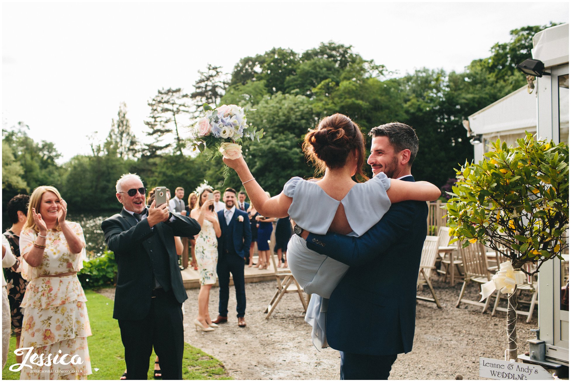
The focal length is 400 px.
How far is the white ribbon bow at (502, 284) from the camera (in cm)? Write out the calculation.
Endpoints: (512, 265), (479, 301)
Actual size ~ 31.6 cm
Size in the image = sqrt((512 - 479)**2 + (301 - 265)**2) = 49 px
Distance = focal length * actual size / size in the image = 400 * 31.6 / 49 = 258.0 cm
